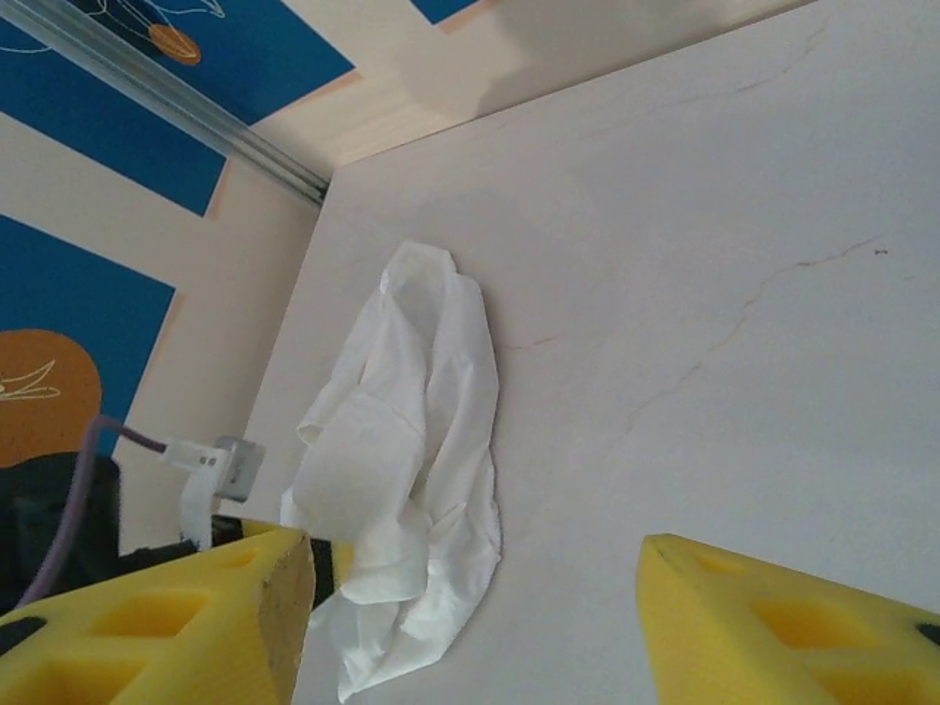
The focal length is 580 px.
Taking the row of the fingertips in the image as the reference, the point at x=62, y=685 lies below it.
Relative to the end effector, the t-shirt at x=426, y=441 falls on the left.
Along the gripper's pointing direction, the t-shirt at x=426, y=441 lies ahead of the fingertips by 0.32 m.
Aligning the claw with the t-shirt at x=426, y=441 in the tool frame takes 0.04 m to the left and 0.20 m down.
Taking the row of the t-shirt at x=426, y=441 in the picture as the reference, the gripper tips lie below it.
